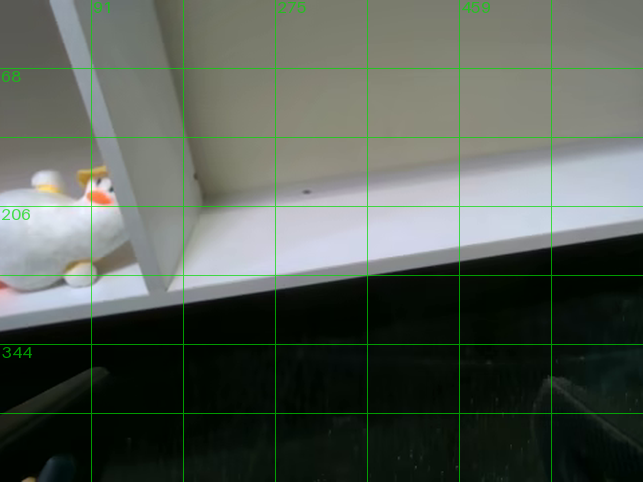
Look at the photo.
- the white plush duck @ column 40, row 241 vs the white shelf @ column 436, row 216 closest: The white plush duck
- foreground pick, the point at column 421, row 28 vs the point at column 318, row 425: The point at column 318, row 425
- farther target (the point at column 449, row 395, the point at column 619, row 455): The point at column 449, row 395
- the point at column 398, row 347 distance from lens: 36.3 cm
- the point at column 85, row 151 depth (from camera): 40.1 cm
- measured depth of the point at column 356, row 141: 43.8 cm
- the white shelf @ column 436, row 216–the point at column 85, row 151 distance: 31.9 cm
